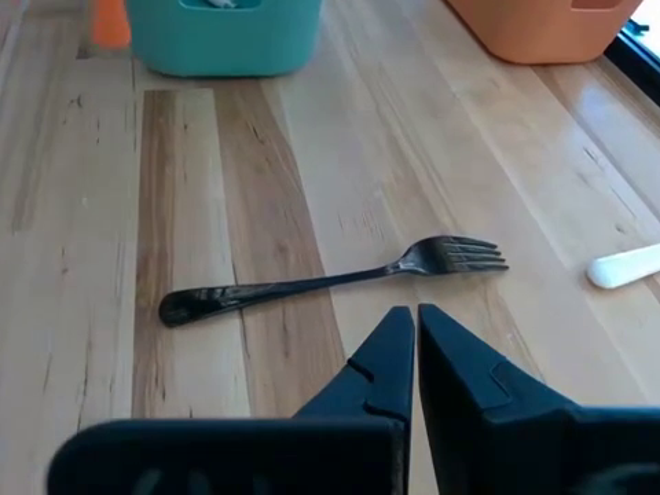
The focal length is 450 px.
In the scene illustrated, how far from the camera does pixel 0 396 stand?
18.1cm

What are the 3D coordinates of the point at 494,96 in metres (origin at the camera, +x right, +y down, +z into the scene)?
(0.130, -0.119, 0.342)

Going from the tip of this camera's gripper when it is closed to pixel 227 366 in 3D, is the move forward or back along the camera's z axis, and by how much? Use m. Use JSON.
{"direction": "forward", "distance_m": 0.086}

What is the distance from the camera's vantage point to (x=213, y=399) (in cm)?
18.5

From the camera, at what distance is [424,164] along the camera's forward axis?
28.5 cm

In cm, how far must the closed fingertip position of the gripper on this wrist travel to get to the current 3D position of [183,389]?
11.9

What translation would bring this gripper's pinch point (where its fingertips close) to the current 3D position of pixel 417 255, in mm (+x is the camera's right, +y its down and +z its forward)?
(25, -15, 120)

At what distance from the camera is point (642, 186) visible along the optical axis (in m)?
0.290

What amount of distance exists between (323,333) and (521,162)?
18.7 cm

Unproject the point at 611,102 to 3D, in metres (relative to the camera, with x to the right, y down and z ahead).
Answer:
(0.237, -0.123, 0.353)

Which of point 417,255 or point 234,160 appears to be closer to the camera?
point 417,255

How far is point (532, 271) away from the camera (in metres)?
0.237

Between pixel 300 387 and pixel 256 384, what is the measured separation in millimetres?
18

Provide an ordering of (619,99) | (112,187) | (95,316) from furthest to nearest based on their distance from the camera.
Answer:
(619,99), (112,187), (95,316)

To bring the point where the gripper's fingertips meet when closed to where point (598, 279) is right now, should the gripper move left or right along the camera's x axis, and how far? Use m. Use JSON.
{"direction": "right", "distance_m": 0.127}

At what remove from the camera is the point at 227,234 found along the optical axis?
238 mm

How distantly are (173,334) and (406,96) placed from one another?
9.21 inches

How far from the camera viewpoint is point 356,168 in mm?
277

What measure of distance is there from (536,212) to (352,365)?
0.235 metres

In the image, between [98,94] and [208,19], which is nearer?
[208,19]

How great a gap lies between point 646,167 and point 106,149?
0.362 metres

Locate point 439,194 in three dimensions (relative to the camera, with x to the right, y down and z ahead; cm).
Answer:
(6.7, -3.2, 26.9)

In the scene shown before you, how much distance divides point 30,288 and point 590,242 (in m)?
0.294

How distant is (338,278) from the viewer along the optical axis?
0.223 meters

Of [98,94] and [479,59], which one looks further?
[479,59]

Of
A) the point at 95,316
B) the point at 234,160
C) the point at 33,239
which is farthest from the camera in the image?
the point at 234,160

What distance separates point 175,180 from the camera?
258mm
